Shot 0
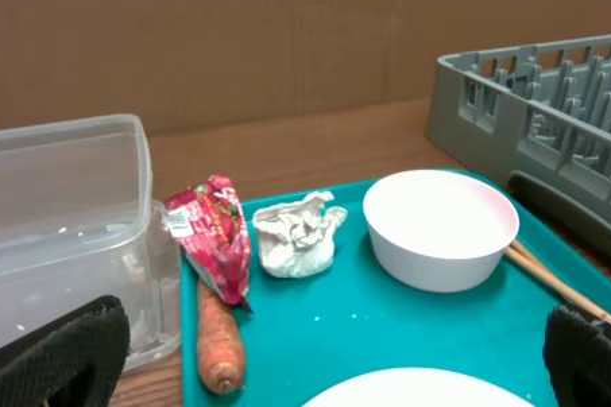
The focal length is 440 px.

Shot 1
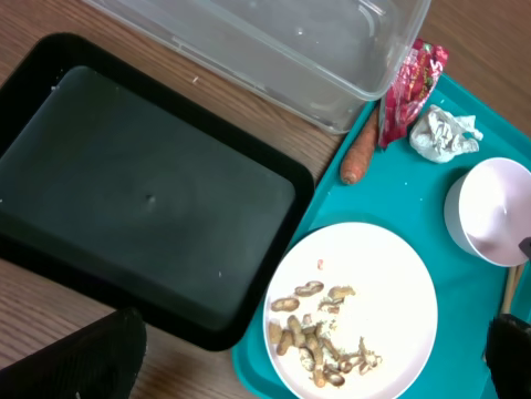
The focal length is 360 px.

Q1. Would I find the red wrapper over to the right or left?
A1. right

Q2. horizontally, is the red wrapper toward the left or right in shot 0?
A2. left

